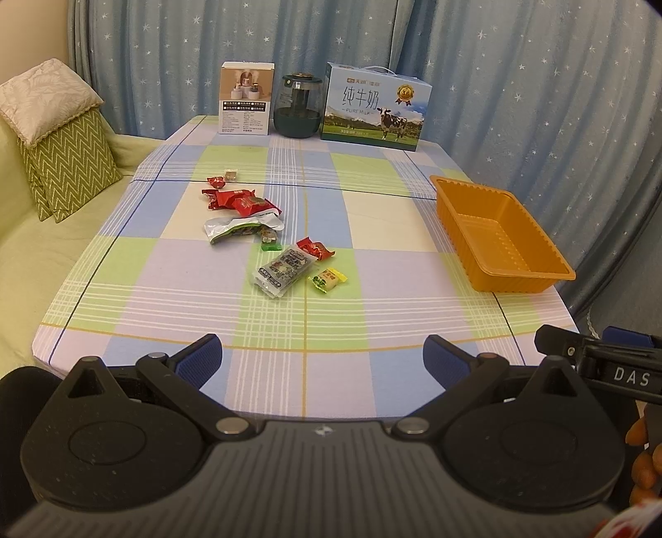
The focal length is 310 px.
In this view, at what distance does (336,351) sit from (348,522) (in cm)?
29.8

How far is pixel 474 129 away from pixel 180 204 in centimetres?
93.8

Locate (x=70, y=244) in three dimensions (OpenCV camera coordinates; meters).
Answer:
(-0.864, -0.058, 0.800)

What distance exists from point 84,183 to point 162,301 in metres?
1.03

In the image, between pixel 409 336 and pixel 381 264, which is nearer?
pixel 409 336

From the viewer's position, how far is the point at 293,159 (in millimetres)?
656

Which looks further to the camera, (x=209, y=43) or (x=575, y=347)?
(x=209, y=43)

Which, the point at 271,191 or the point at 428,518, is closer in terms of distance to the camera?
the point at 428,518

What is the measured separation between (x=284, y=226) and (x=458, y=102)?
0.80 m

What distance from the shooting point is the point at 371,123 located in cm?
75.8

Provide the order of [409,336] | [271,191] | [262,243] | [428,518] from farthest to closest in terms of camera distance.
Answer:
1. [271,191]
2. [262,243]
3. [409,336]
4. [428,518]

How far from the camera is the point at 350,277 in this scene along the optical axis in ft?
1.37

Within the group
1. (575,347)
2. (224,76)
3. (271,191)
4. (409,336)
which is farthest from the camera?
(224,76)

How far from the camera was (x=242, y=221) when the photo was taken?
1.423 feet

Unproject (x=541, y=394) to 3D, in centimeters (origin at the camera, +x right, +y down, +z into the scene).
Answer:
(5.7, 3.5, 6.0)

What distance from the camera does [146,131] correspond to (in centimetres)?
117.9

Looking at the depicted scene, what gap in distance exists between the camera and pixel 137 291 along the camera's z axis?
34.1 cm

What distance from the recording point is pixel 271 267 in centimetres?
37.9

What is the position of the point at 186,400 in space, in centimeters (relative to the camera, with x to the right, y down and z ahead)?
(-3.4, 3.5, 6.7)

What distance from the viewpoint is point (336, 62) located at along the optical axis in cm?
90.7

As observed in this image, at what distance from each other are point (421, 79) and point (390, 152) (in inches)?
12.33

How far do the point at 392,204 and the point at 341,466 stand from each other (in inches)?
22.14

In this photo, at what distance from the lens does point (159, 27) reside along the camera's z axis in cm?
86.7
